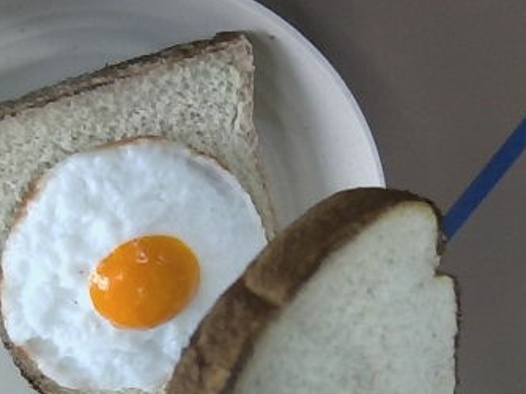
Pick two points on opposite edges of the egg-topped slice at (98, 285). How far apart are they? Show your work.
True span ~ 8.7 cm
Opposite edges: (40, 367), (193, 154)
Span in pixels = sqrt((193 - 40)**2 + (367 - 154)**2) = 262 px
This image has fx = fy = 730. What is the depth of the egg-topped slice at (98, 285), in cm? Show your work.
Distance from the camera = focal length * true span / span in pixels = 730 * 8.7 / 262 = 24.2 cm
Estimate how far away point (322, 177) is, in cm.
25.8
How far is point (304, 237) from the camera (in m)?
0.160
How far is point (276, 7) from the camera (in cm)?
24.3
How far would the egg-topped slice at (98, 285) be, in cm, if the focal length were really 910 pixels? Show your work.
Distance from the camera = focal length * true span / span in pixels = 910 * 8.7 / 262 = 30.2 cm
